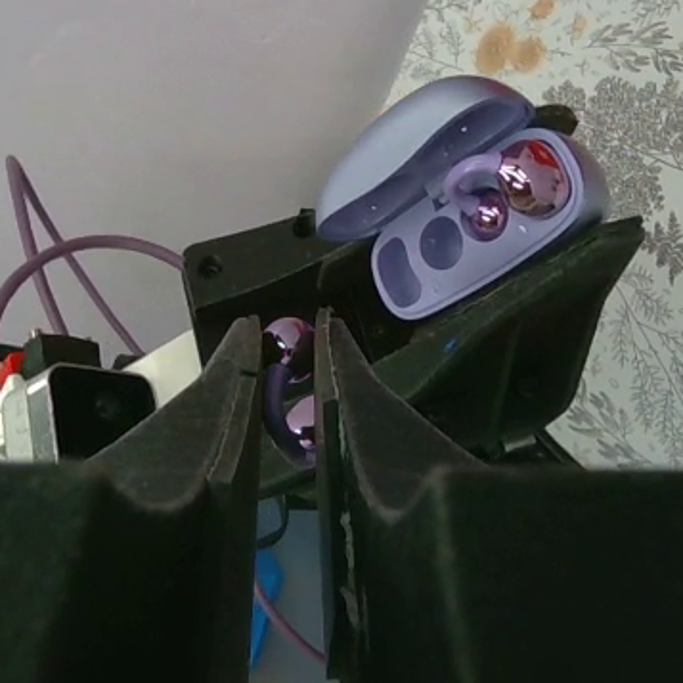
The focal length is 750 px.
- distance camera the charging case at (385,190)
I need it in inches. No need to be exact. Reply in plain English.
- The distance between the lens and the charging case at (385,190) is 7 inches.
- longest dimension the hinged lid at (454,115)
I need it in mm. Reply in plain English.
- The maximum extent of the hinged lid at (454,115) is roughly 56 millimetres.
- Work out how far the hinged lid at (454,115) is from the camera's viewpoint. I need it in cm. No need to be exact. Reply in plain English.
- The z-distance from the camera to the hinged lid at (454,115) is 16 centimetres.
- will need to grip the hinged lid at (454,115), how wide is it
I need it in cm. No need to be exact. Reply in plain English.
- In reality, the hinged lid at (454,115) is 2 centimetres wide.
